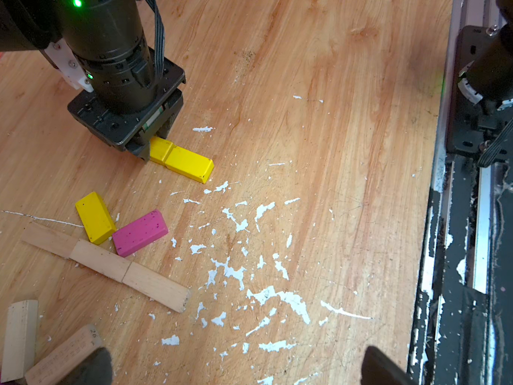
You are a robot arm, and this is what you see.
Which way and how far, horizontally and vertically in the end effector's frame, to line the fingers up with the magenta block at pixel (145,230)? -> left by 107 millimeters; down by 60 millimeters
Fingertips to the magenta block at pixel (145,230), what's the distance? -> approx. 233 millimeters
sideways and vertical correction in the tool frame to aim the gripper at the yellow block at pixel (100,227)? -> left by 166 millimeters; down by 61 millimeters
